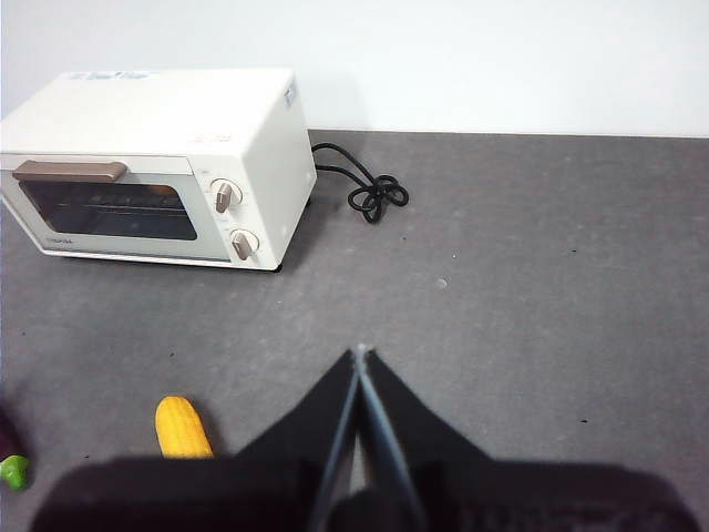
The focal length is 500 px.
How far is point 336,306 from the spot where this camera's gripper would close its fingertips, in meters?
0.510

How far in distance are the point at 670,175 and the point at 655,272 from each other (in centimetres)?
22.0

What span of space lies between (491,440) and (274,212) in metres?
0.367

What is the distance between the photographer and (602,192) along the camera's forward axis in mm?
750

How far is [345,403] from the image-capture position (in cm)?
9.7

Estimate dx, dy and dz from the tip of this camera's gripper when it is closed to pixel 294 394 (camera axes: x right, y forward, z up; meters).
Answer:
(-0.077, 0.422, -0.119)

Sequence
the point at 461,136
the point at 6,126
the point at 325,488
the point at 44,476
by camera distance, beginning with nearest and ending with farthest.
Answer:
the point at 325,488 < the point at 44,476 < the point at 6,126 < the point at 461,136

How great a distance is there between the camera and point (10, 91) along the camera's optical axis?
3.414 ft

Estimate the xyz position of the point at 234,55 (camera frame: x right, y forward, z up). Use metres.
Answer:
(-0.230, 0.892, 0.371)

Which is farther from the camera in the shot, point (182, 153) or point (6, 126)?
point (6, 126)

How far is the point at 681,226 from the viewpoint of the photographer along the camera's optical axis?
681 millimetres

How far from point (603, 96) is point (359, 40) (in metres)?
0.407

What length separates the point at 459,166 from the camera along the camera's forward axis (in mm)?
836

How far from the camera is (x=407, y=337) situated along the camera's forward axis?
1.957 feet

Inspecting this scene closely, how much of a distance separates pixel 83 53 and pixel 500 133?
790mm

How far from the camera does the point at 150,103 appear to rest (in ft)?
2.124

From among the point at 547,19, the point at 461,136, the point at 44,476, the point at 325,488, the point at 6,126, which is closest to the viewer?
the point at 325,488

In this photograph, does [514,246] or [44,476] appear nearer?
[44,476]

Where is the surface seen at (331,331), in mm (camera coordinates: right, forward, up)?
(-39, 612, -83)

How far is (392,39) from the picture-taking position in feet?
2.681

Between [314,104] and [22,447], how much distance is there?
2.271ft

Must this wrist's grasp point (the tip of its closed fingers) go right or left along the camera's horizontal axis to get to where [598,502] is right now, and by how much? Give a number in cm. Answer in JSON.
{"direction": "right", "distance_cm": 2.5}

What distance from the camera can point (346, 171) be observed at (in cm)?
81.8

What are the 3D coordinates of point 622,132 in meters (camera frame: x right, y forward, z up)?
(0.436, 0.847, 0.223)

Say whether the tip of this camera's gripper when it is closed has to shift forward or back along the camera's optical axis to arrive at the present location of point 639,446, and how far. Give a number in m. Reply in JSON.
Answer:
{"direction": "forward", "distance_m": 0.346}

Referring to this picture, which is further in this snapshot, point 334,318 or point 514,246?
point 514,246

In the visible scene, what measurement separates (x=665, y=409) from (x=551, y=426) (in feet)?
0.380
